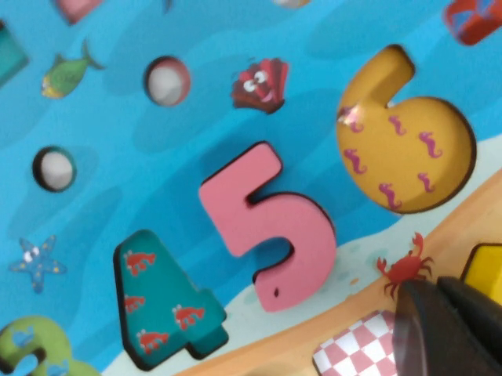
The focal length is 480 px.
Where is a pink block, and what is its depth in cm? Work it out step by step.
Pixel: (292, 217)
Endpoints: (230, 251), (313, 202)
Apparent span = √((313 - 230)² + (251 - 202)²) = 96 px
Real span ≈ 2.2 cm
Depth = focal length · real span / apparent span = 480 · 2.2 / 96 = 11.0 cm
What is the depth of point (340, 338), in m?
0.115
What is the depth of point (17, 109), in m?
0.117
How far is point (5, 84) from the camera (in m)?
0.117
